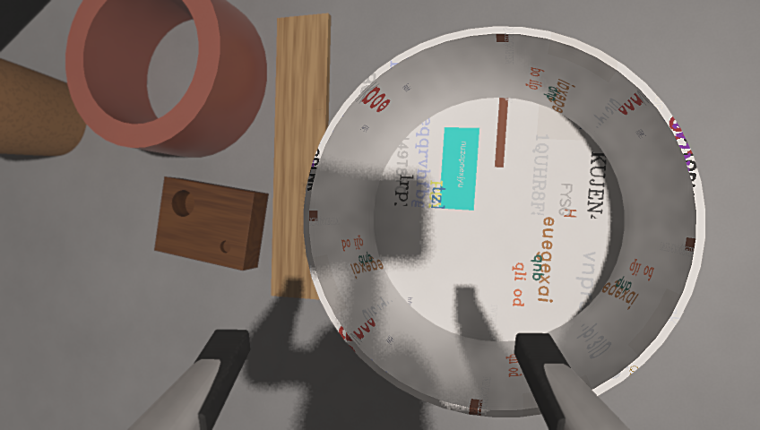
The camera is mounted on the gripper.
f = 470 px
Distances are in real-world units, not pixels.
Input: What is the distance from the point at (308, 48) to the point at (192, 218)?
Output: About 4.8 inches.
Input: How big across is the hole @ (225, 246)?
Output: About 0.3 inches.
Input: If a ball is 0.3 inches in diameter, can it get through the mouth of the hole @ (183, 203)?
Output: Yes.
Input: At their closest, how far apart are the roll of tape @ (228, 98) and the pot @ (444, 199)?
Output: About 3.2 inches.
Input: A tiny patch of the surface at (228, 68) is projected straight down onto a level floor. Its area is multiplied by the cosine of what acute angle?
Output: About 90°.
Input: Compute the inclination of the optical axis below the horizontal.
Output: About 74°.
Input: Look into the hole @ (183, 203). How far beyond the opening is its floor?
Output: About 0.5 inches.
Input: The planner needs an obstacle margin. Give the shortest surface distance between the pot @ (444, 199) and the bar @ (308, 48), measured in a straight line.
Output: About 1.1 inches.
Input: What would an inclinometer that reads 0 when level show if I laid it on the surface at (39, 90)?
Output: About 86°.
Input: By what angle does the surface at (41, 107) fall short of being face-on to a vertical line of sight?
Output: About 87°.
